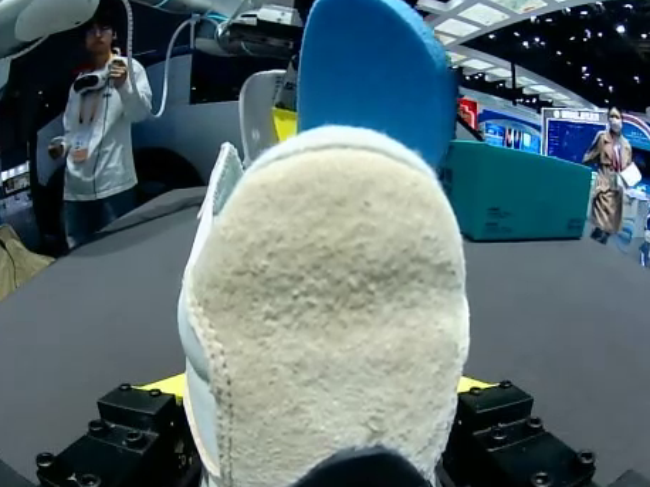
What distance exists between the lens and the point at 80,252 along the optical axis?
1.122ft

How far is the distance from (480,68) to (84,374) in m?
6.979

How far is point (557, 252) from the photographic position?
0.362m

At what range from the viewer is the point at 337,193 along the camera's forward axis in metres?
0.049

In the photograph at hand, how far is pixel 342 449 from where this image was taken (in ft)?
0.151

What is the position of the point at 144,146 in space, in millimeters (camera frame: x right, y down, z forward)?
(-1585, -883, 2227)

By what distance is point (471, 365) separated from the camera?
0.526 feet

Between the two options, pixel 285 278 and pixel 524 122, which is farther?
pixel 524 122

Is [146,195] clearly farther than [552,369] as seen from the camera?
Yes

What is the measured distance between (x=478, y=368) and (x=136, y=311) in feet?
0.844

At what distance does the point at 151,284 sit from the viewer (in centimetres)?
25.7

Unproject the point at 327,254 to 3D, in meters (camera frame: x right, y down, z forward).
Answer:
(0.000, 0.002, 0.049)

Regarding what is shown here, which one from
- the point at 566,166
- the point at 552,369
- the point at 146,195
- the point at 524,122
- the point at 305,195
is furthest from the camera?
the point at 524,122

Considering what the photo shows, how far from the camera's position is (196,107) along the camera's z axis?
7.306ft

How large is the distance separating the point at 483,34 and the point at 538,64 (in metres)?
1.541

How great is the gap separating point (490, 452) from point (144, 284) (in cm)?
30.0

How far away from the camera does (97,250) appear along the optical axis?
0.349 metres

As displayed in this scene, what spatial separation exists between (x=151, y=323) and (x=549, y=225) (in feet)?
1.849

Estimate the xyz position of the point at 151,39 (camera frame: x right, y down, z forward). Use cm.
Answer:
(-174.4, -214.6, 217.8)

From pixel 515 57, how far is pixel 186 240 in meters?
7.034

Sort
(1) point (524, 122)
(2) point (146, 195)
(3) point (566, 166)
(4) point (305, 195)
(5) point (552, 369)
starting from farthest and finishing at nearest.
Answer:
(1) point (524, 122)
(2) point (146, 195)
(3) point (566, 166)
(5) point (552, 369)
(4) point (305, 195)

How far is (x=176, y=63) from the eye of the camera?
210.9 cm

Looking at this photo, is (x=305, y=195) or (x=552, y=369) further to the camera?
(x=552, y=369)
